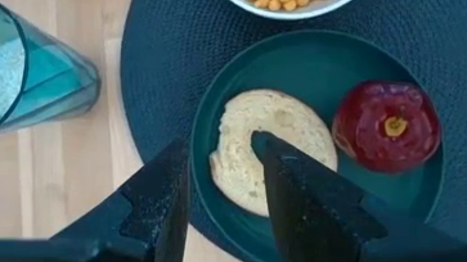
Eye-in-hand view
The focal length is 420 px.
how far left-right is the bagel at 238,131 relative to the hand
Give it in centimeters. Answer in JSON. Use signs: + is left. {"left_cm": -3}
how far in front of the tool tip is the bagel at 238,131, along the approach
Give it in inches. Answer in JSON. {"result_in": 9}
